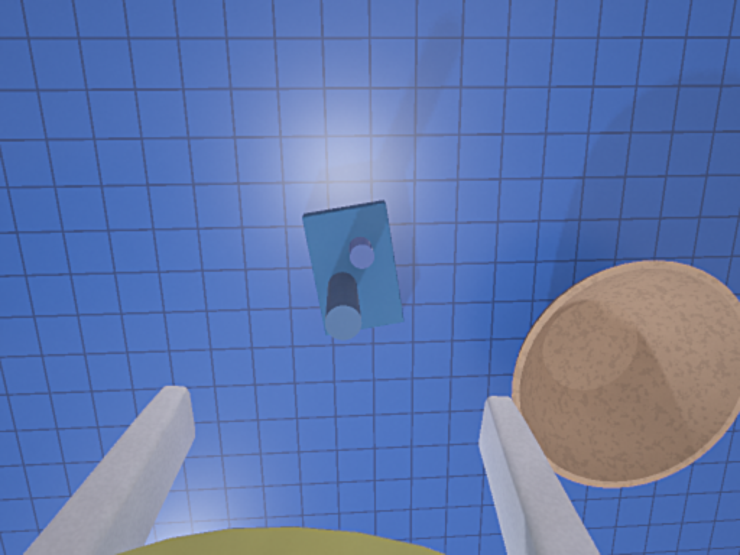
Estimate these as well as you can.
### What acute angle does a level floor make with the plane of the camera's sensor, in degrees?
16

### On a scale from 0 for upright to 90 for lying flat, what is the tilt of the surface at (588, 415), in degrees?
38

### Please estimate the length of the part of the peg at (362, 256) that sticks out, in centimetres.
2.1

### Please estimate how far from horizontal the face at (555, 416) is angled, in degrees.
53

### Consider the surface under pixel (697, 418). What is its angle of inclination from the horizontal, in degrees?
60

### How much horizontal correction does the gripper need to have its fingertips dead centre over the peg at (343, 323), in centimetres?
0.9

